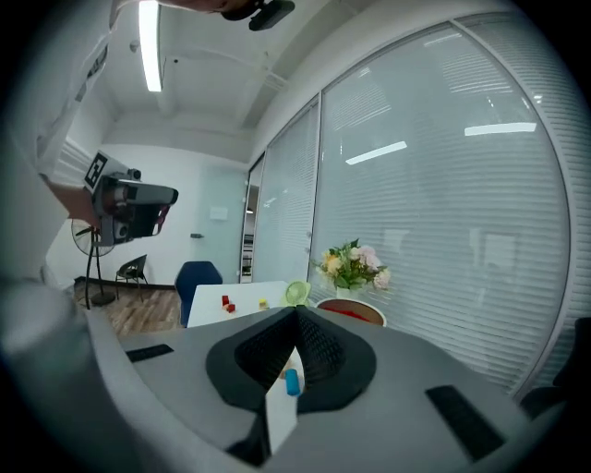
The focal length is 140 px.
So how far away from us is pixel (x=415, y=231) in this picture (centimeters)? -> 38.2cm
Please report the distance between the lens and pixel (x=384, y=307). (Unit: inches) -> 17.6in
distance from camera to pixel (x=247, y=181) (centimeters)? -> 239.4cm
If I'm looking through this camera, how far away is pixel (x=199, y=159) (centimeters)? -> 191.7cm
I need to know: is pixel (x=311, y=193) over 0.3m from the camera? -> yes
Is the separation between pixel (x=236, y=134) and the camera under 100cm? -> no
